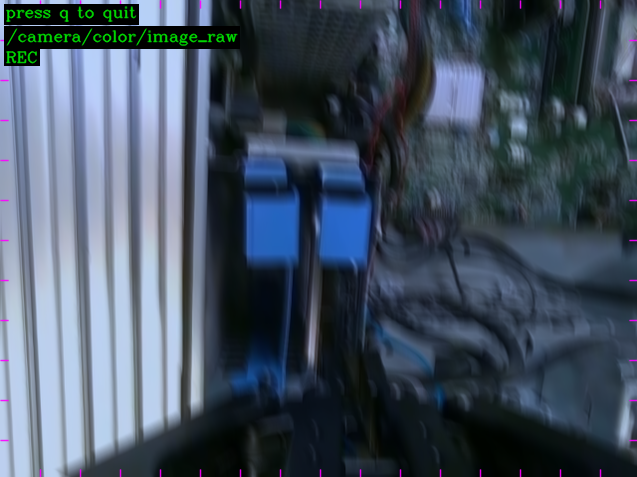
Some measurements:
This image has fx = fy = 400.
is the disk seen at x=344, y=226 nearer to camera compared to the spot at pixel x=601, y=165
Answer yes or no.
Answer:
Yes
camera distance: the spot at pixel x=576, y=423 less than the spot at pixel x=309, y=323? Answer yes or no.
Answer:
No
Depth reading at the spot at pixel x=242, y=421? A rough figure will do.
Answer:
Approximately 4 inches
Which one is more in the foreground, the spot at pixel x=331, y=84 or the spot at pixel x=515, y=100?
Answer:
The spot at pixel x=331, y=84
